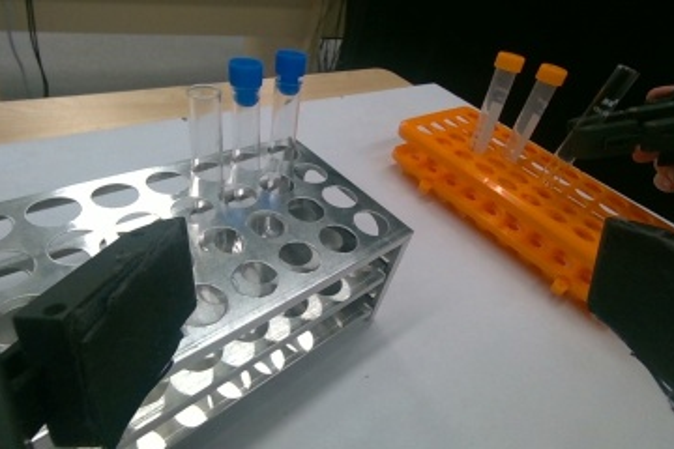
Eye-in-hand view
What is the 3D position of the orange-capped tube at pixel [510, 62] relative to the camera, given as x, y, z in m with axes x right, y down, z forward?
(0.127, -0.127, 0.317)
